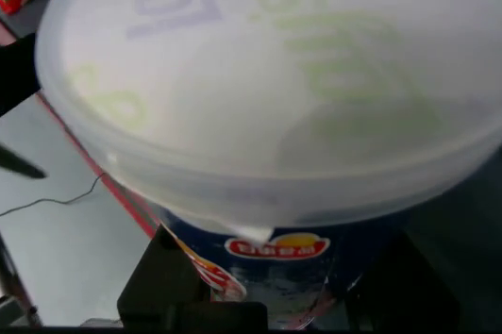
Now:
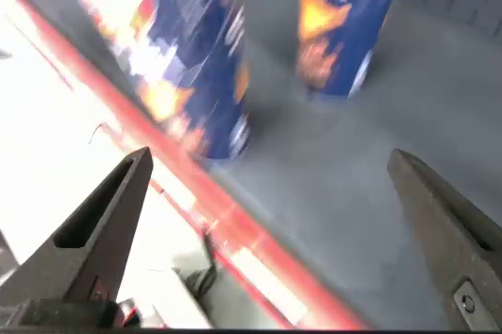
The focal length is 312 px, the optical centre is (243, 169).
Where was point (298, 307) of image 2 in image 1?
out of view
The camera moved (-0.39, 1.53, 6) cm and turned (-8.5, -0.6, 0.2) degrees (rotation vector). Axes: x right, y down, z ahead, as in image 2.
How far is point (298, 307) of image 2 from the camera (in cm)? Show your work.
Same point in image 1: out of view, so can't triangulate
Depth by eye ≈ 22.7 cm
